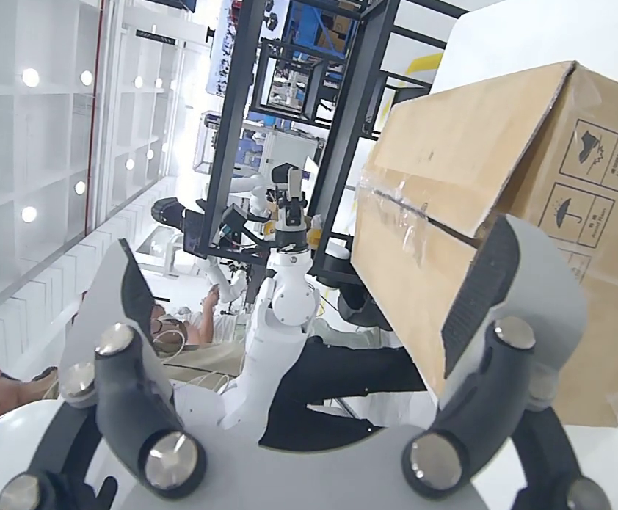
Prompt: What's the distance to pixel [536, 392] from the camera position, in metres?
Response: approximately 0.079 m

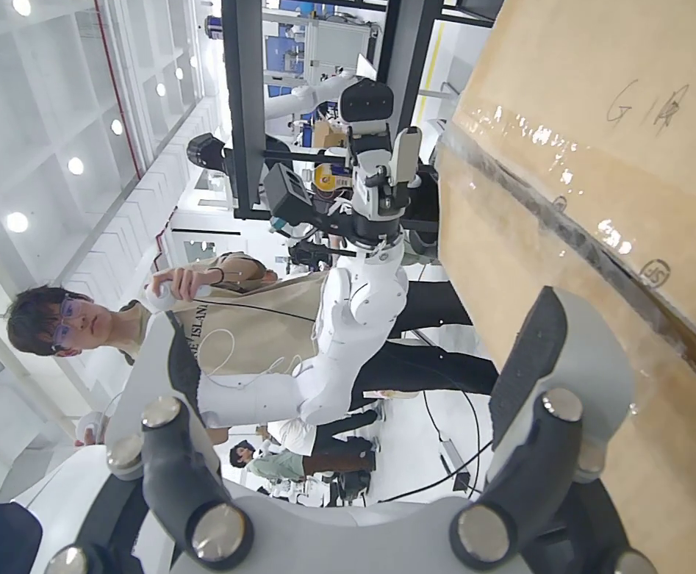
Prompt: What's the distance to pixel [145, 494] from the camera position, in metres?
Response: approximately 0.069 m

